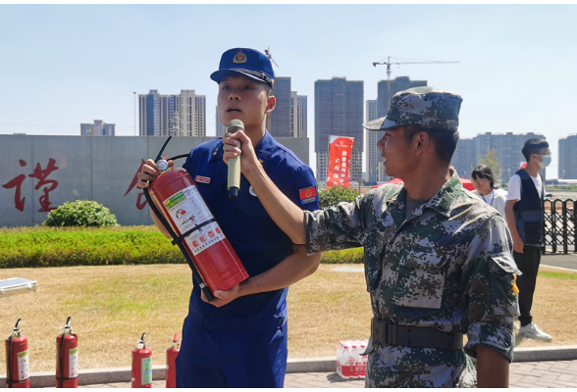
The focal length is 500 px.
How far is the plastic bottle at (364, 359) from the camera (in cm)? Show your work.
Edges: (363, 340), (363, 378)
Actual span ≈ 37.9 cm
Apparent span = 378 - 340 = 38 px
Distance from the camera = focal length × actual span / apparent span = 500 × 37.9 / 38 = 498.7 cm
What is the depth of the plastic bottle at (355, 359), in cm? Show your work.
Edges: (355, 341), (355, 377)
Actual span ≈ 36.5 cm
Apparent span = 377 - 341 = 36 px
Distance from the camera = focal length × actual span / apparent span = 500 × 36.5 / 36 = 506.9 cm
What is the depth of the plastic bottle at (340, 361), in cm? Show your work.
Edges: (341, 340), (339, 376)
Actual span ≈ 36.0 cm
Apparent span = √((341 - 339)² + (376 - 340)²) = 36 px
Distance from the camera = focal length × actual span / apparent span = 500 × 36.0 / 36 = 500.0 cm
